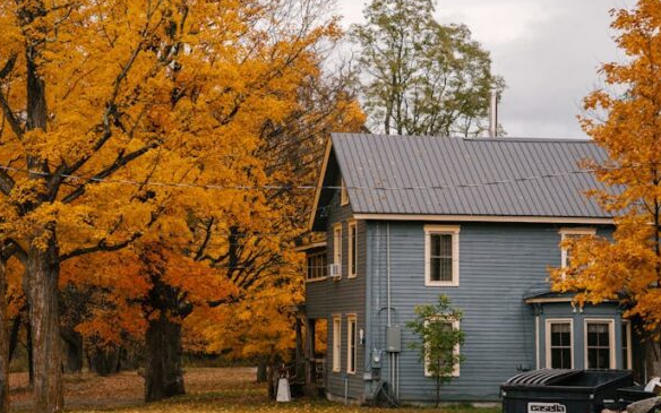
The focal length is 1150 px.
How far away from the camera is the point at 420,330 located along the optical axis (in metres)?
34.3

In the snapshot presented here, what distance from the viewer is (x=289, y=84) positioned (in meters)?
28.4

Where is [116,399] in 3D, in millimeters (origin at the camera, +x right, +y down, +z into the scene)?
(-7840, 7077, 41949)

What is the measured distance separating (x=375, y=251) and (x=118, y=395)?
15.1m

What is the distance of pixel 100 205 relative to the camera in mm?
28595

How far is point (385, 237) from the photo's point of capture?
35558mm

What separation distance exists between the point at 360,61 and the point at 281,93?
20.0m

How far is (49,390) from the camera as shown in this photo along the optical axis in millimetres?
28798

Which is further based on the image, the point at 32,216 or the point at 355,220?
the point at 355,220

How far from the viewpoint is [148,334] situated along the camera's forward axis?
127 feet

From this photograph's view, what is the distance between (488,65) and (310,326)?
1950cm

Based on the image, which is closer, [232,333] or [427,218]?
[427,218]

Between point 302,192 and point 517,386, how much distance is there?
26686 mm

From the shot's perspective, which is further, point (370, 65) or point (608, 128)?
point (370, 65)

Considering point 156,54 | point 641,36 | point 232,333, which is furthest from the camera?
point 232,333

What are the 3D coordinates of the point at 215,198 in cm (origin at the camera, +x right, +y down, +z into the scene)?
(-286, -20, 2863)

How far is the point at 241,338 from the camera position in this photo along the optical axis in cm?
4506

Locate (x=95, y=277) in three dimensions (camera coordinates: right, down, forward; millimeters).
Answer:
(-7137, 2167, 34882)

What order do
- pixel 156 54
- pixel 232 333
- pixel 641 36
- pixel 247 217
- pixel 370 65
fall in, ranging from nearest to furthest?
pixel 641 36, pixel 156 54, pixel 247 217, pixel 232 333, pixel 370 65

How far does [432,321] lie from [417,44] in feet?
79.2

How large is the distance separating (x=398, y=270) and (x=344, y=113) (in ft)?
29.6

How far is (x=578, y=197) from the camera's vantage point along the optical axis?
36499 mm

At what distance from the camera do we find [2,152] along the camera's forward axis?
30.4 meters
